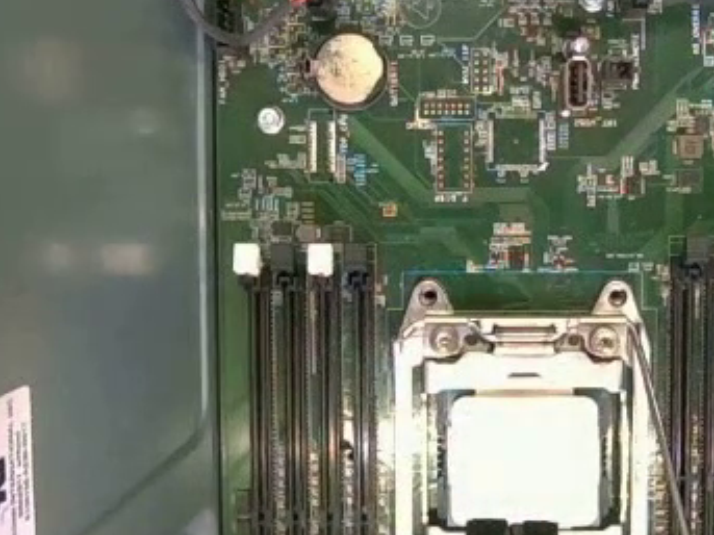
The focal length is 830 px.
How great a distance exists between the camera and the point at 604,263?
0.780 feet

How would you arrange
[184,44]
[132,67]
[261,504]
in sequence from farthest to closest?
[261,504], [184,44], [132,67]

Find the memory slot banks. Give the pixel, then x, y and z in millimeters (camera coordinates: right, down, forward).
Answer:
(309, 438), at (-14, 51, 252)

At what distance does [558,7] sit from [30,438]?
176 millimetres

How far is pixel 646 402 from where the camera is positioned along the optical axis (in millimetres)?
238

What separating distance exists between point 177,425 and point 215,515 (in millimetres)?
46

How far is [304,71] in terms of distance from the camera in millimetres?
238

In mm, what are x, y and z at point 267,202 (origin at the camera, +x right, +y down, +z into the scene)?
(-26, -19, 250)

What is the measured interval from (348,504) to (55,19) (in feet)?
0.521

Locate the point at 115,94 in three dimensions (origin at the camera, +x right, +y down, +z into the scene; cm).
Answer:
(-5.2, -3.8, 18.6)

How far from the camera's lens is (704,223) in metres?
0.233

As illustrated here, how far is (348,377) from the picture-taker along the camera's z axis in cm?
24.9

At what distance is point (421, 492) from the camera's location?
247 millimetres

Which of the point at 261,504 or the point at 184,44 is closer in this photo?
the point at 184,44

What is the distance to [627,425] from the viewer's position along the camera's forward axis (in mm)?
235

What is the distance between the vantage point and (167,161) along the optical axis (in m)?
0.219

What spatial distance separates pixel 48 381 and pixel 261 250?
0.085m

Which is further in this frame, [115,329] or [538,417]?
[538,417]
